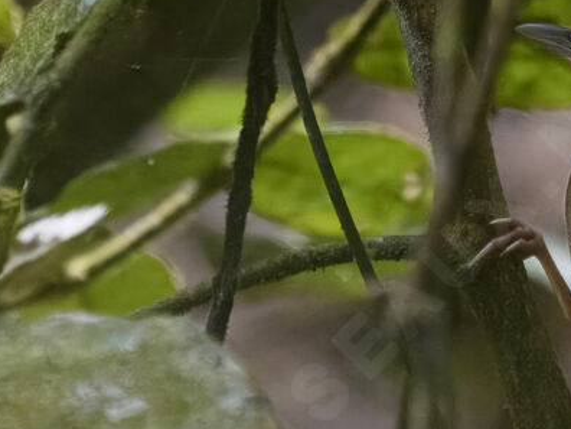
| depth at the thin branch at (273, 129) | 383mm |
